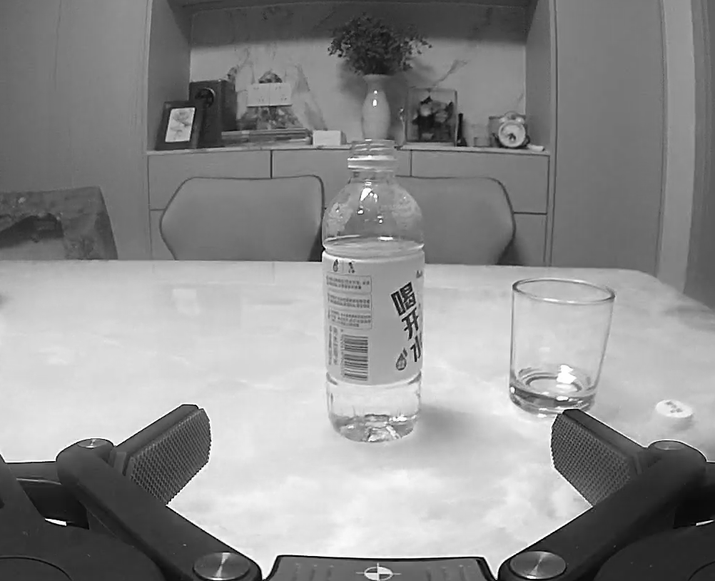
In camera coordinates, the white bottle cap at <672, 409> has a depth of thirty-two centimetres.
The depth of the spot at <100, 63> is one hundred fifty centimetres.
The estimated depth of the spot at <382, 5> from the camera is one hundred seventy-three centimetres.
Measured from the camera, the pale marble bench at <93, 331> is fifty-two centimetres away.
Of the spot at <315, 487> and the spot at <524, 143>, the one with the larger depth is the spot at <524, 143>.
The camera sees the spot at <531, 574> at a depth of six centimetres.
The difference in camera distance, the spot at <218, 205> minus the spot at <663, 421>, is one hundred seven centimetres.
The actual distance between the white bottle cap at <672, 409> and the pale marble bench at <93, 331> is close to fifty-four centimetres.
